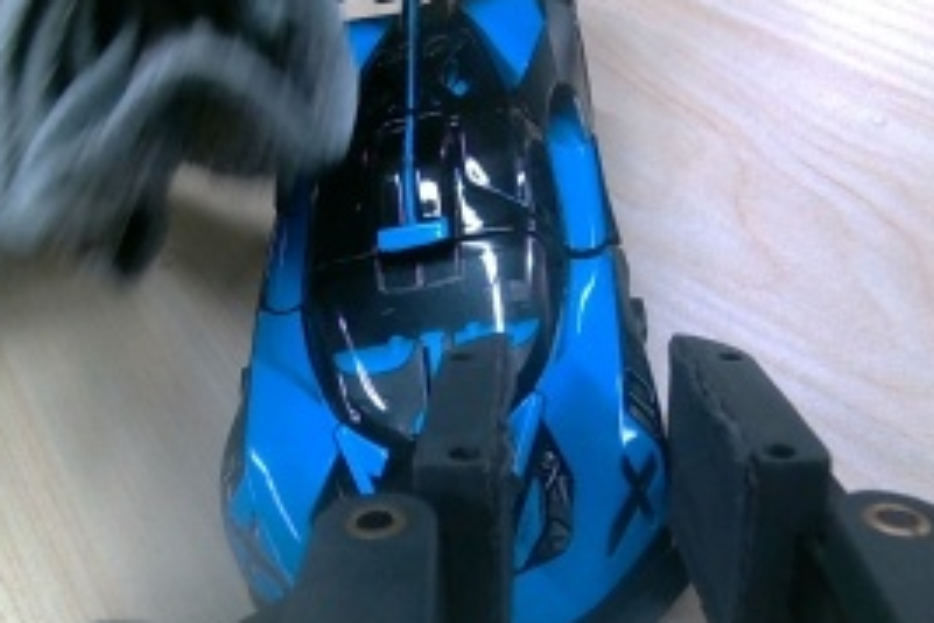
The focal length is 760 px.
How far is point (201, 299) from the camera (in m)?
0.172
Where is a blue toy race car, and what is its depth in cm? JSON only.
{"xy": [446, 246], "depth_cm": 10.5}
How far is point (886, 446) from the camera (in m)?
0.121
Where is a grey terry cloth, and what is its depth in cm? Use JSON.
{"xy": [120, 57], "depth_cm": 10.4}
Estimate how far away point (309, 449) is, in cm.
9.6
